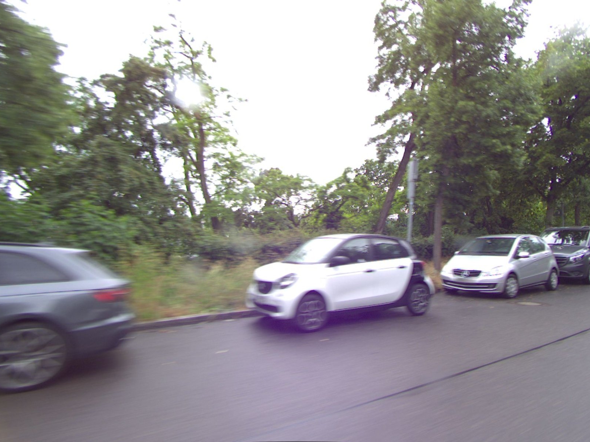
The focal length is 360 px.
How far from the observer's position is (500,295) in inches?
351

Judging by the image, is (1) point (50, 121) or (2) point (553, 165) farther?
(2) point (553, 165)

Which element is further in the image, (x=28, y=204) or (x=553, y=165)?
(x=553, y=165)

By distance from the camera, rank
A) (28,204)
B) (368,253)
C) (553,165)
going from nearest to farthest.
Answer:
(368,253) < (28,204) < (553,165)

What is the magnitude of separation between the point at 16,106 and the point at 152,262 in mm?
3657

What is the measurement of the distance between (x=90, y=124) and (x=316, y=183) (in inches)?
383

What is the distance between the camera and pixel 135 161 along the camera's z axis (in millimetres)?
12678

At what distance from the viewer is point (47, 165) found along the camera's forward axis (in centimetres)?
1167

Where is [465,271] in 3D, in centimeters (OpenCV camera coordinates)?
(439, 126, 930)

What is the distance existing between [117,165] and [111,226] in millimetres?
2285

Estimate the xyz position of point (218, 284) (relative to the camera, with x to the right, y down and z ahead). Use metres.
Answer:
(-1.71, 1.38, 8.17)

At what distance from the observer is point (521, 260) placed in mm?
9416

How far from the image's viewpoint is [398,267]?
681cm

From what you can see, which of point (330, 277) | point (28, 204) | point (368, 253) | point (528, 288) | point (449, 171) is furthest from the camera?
point (449, 171)

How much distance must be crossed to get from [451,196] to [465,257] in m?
4.23

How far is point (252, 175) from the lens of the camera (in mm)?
20346

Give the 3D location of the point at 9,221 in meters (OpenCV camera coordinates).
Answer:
(-7.03, 0.00, 9.03)

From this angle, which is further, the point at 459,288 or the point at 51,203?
the point at 51,203

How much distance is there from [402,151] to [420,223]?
10.3 meters

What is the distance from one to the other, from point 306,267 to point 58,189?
10636 mm

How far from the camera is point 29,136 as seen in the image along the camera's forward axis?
683 centimetres

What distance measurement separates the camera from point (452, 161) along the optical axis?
1238 cm

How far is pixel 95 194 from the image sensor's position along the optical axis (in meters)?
10.7
